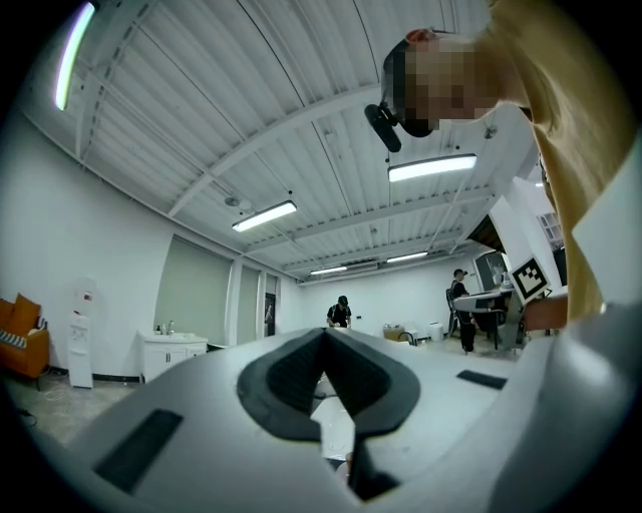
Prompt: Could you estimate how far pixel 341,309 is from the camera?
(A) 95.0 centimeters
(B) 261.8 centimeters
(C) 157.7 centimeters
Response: B

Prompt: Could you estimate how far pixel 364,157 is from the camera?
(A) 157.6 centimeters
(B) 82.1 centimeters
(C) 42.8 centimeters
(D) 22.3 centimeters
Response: A

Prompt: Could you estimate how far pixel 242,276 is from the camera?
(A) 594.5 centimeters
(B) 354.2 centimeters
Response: B

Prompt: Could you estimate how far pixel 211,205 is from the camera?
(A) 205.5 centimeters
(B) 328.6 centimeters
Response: A

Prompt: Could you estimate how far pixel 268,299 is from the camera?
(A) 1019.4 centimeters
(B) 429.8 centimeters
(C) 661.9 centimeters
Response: B

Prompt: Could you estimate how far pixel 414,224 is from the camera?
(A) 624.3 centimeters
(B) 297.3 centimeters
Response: B

